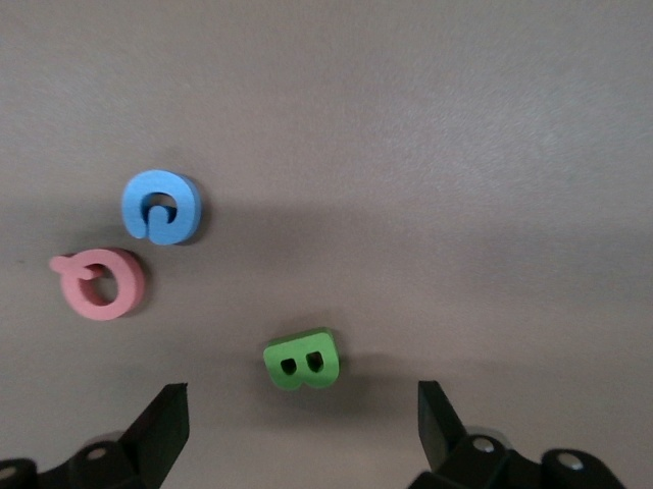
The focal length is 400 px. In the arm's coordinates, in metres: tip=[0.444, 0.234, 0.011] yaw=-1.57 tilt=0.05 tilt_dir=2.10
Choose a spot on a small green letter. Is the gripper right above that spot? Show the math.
Small green letter: at (300, 359)
Going straight down, the gripper lands at: (304, 379)
Error right in the picture ≈ -0.002 m
Error up in the picture ≈ 0.009 m
Picture right, in the arm's axes = (cos(yaw), sin(yaw)) = (cos(-1.57), sin(-1.57)) = (0.001, -1.000)
Picture up, in the arm's axes = (-sin(yaw), cos(yaw)) = (1.000, 0.001)
Move = error right × picture right + error up × picture up = -0.002 × (0.001, -1.000) + 0.009 × (1.000, 0.001) = (0.009, 0.002) m
Target = tip + move = (0.444, 0.234) + (0.009, 0.002) = (0.453, 0.236) m
Length of the move = √(0.009² + 0.002²) = 0.009 m
Lined up (within 0.02 m)? 0.009 < 0.02, so yes
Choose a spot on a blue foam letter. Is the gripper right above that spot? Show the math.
Blue foam letter: at (166, 224)
Going straight down, the gripper lands at: (304, 379)
Error right in the picture ≈ -0.056 m
Error up in the picture ≈ 0.069 m
Picture right, in the arm's axes = (cos(yaw), sin(yaw)) = (cos(-1.57), sin(-1.57)) = (0.001, -1.000)
Picture up, in the arm's axes = (-sin(yaw), cos(yaw)) = (1.000, 0.001)
Move = error right × picture right + error up × picture up = -0.056 × (0.001, -1.000) + 0.069 × (1.000, 0.001) = (0.069, 0.056) m
Target = tip + move = (0.444, 0.234) + (0.069, 0.056) = (0.513, 0.290) m
Length of the move = √(0.069² + 0.056²) = 0.089 m
Lined up (within 0.02 m)? 0.089 ≥ 0.02, so no
